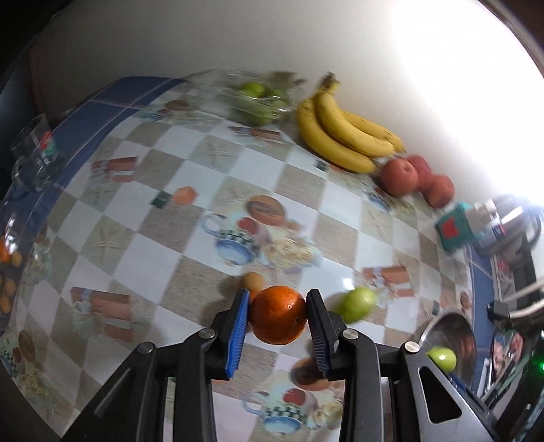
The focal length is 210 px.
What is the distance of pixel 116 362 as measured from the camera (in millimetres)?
142

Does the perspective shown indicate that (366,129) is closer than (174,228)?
No

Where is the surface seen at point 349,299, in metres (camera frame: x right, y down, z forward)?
(0.078, 0.064, 0.206)

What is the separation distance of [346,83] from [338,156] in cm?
18.4

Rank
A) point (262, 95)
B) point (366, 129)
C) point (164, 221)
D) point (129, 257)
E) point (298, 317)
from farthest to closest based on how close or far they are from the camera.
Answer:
point (262, 95), point (366, 129), point (164, 221), point (129, 257), point (298, 317)

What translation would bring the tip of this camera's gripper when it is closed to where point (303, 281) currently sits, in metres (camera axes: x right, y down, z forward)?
(0.033, 0.014, 0.105)

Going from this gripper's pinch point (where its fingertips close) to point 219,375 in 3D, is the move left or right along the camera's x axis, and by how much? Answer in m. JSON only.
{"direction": "left", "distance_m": 0.020}

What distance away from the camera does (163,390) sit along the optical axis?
5.3 cm

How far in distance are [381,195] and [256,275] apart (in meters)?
0.272

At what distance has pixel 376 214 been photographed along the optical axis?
0.309 m

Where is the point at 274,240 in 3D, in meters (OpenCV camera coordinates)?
(-0.001, 0.002, 0.248)

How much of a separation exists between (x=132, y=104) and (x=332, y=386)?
0.605m

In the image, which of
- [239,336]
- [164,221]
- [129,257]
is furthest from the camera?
[164,221]

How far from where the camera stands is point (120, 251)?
0.638 feet

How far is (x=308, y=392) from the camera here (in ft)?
0.595

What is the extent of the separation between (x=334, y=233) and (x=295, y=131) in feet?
0.700

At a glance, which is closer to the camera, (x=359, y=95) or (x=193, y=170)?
(x=193, y=170)

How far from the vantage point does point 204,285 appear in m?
0.207

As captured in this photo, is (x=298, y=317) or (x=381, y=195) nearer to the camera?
(x=298, y=317)

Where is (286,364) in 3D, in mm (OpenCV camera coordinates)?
(11, 132, 191)

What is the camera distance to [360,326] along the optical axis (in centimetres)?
22.7

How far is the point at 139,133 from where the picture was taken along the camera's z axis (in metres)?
0.263

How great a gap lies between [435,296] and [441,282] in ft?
0.141

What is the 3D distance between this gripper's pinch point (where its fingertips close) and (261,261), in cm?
10.4

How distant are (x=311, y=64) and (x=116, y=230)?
0.450 m

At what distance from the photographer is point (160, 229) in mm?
218

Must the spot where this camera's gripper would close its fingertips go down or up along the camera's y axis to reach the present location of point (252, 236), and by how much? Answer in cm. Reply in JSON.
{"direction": "up", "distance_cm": 3.8}
